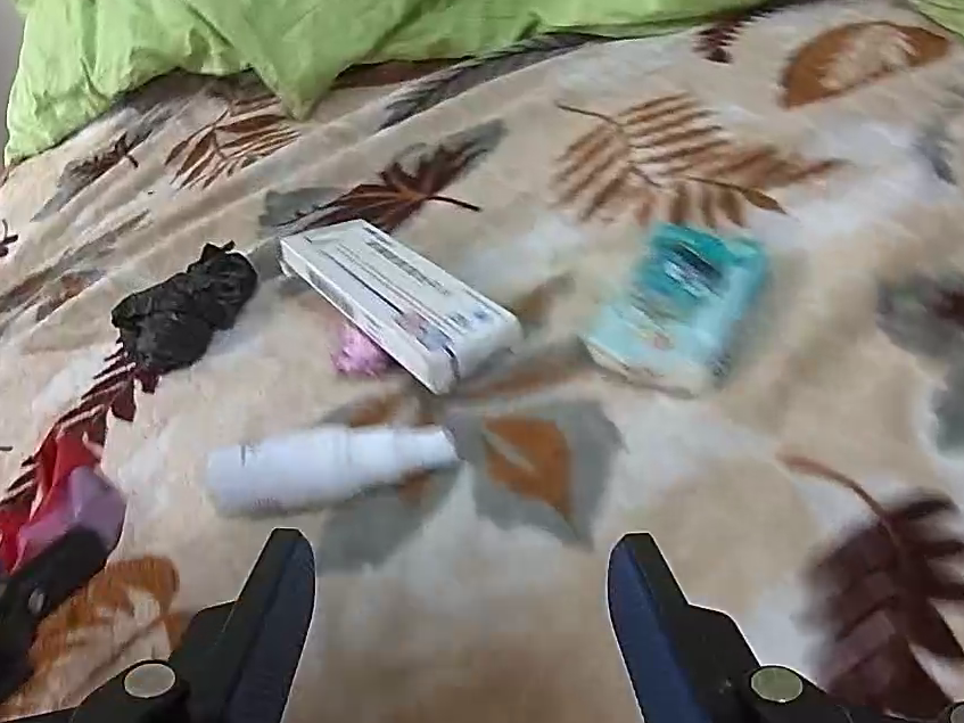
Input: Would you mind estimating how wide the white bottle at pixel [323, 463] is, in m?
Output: Around 0.03 metres.
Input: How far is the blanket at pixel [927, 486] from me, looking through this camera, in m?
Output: Around 0.19 metres.
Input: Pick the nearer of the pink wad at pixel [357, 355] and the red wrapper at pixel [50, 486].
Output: The red wrapper.
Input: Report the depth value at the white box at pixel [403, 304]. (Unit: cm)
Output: Around 29 centimetres.
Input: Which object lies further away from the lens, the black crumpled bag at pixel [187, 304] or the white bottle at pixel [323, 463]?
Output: The black crumpled bag.
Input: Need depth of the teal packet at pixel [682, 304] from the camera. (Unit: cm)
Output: Around 26 centimetres.
